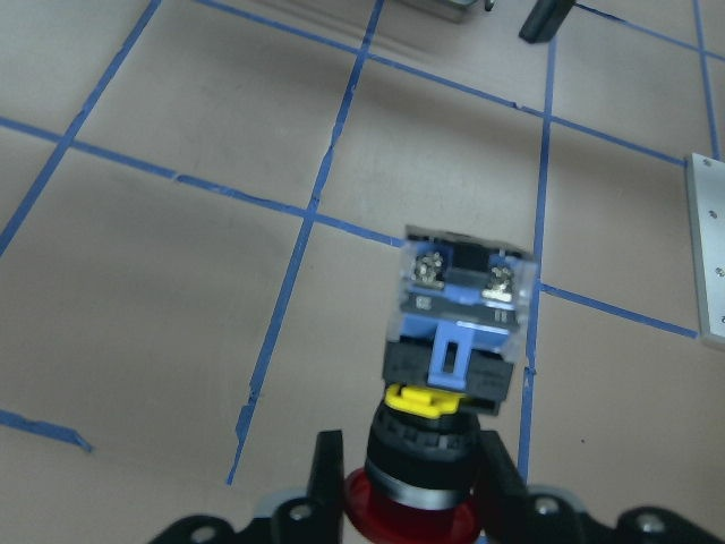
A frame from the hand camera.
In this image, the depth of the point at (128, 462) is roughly 388mm.
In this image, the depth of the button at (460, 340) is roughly 117mm.
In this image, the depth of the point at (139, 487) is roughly 383mm.
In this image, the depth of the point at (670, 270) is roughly 580mm.
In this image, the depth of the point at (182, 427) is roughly 407mm.
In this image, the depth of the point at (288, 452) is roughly 415mm.
